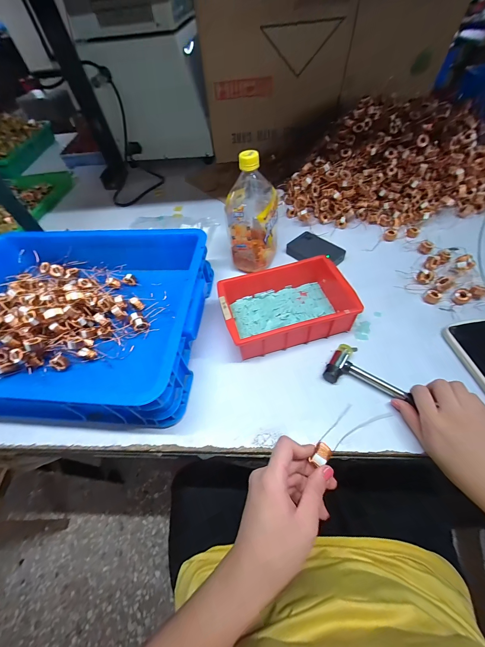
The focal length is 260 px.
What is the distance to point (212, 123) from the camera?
712mm

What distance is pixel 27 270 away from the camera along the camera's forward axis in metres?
0.525

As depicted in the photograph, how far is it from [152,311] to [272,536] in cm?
36.8

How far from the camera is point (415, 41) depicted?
24.15 inches

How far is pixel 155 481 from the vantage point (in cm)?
94.9

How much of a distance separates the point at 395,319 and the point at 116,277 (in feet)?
1.713

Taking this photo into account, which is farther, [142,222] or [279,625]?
[142,222]

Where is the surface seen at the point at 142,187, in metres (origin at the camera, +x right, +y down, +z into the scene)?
(-0.302, -0.411, 0.776)

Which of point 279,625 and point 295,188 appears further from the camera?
point 295,188

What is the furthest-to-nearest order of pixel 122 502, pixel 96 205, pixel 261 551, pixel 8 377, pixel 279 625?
pixel 122 502
pixel 96 205
pixel 8 377
pixel 279 625
pixel 261 551

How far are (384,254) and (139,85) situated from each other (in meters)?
0.762

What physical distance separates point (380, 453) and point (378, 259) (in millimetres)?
359

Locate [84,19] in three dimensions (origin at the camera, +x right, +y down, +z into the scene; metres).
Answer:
(-0.359, -0.692, 0.584)

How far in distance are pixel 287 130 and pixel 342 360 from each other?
690 millimetres

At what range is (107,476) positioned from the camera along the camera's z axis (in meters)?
0.835

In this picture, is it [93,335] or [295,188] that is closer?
[93,335]

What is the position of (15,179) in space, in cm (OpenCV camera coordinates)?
(-71.9, -45.6, 81.4)

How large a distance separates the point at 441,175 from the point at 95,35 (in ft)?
2.825

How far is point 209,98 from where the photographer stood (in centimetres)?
66.7

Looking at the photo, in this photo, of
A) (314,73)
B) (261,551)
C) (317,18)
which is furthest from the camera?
(314,73)

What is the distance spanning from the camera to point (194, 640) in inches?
8.17

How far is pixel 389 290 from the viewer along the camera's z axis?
47.0 cm

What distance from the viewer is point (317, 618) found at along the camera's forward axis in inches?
10.53
